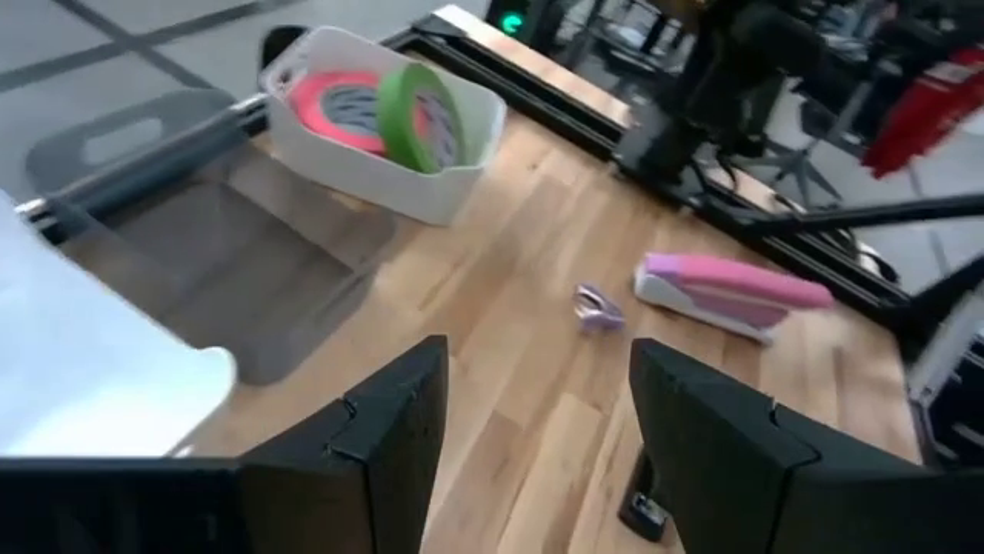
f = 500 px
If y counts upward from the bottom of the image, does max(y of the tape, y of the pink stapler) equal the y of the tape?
yes
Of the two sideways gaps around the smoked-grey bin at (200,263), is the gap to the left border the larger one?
no
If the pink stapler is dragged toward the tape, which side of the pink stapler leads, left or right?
left
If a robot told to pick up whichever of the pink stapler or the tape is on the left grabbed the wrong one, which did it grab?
the pink stapler
